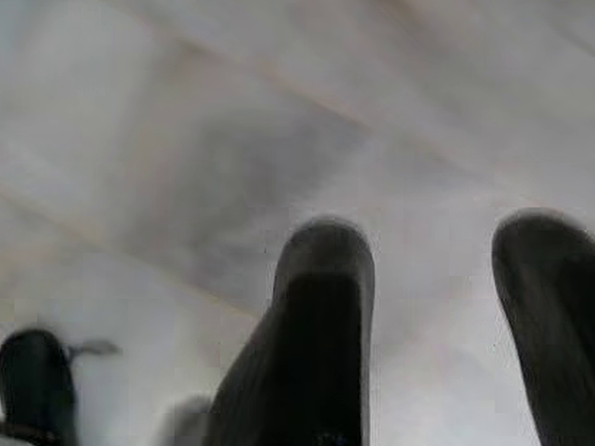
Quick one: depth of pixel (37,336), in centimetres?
Pixel (37,336) is at a depth of 67.8 centimetres.

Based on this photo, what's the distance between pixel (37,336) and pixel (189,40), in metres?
A straight line from pixel (37,336) to pixel (189,40) would be 0.381 metres long.

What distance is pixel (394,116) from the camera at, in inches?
In this image, the depth of pixel (394,116) is roughly 25.4 inches.

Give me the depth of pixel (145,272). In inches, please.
Seen from the camera, pixel (145,272) lies at a depth of 26.7 inches.

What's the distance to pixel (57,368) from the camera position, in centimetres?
From the lens, pixel (57,368) is about 67.2 centimetres away.

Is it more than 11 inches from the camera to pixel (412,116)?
Yes.

